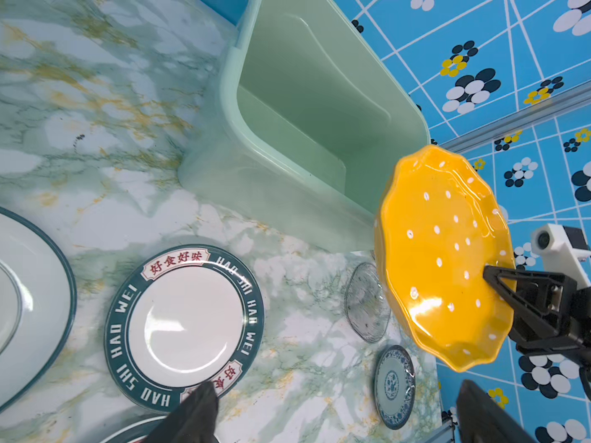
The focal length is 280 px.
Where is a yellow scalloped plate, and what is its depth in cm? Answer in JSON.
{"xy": [440, 224], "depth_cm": 29.2}
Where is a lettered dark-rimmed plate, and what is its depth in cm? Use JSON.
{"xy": [185, 311], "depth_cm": 35.4}
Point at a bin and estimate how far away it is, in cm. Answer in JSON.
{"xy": [311, 126], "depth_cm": 55.6}
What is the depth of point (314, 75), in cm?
45.2
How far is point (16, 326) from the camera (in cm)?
24.9
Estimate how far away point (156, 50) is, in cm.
38.3
